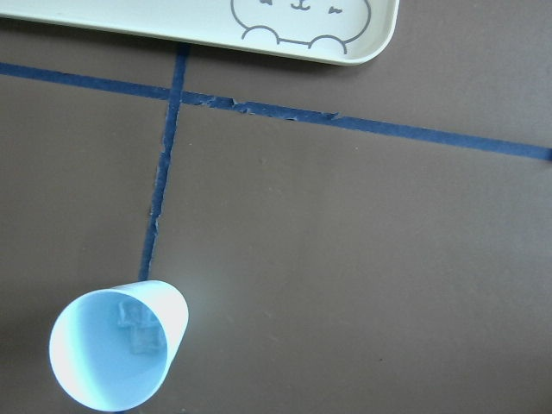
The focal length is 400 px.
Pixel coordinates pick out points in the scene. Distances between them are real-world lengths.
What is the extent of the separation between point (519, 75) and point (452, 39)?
0.060m

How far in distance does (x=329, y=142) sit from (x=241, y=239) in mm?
106

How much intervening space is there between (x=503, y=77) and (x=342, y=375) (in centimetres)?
27.2

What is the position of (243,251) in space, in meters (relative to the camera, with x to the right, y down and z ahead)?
(-0.027, 0.038, 0.327)

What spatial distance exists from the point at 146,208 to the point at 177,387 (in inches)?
5.96

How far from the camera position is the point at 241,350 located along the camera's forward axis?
32.8cm

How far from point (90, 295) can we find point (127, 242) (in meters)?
0.085

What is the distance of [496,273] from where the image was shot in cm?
31.8

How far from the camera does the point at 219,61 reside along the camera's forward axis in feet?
1.069

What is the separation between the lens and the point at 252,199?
0.326 metres

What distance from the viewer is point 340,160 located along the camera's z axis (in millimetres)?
323

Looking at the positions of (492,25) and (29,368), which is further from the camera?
(29,368)

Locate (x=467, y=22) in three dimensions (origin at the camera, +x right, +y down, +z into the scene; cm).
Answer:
(15.2, -14.6, 31.7)

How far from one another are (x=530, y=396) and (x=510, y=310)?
2.81 inches

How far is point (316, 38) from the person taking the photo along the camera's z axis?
1.053ft

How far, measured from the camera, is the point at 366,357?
32.4cm

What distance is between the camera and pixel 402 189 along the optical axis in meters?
0.321

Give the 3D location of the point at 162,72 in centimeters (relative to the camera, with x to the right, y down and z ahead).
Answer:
(-9.4, -10.9, 32.8)

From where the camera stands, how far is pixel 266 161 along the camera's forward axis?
0.325 m
